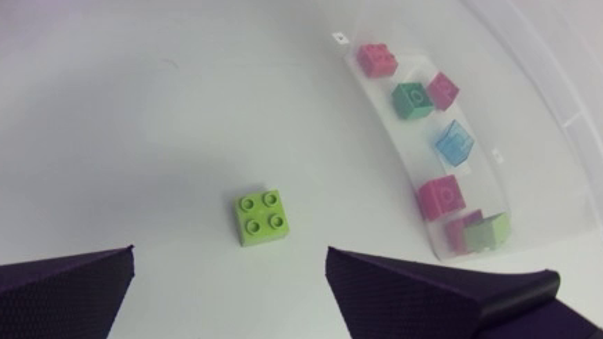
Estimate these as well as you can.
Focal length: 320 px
How much further from the camera does the lime brick @ (x=264, y=219) appear to be than the point at (x=107, y=274)? Reply in plain English.

My estimate is 13.3 cm.

Give me the depth of the point at (x=304, y=155). Reply in plain English.

Maybe 25.9 cm.

Is the point at (x=360, y=233) out past 50 cm from the camera? Answer yes or no.

no

Which of the point at (x=53, y=231) and the point at (x=354, y=17) is the camera farther from? Reply in plain English.

The point at (x=354, y=17) sits farther back.

If I'm looking through this camera, how far away is the point at (x=93, y=242)? Reply in plain English.

18.5 cm or so.

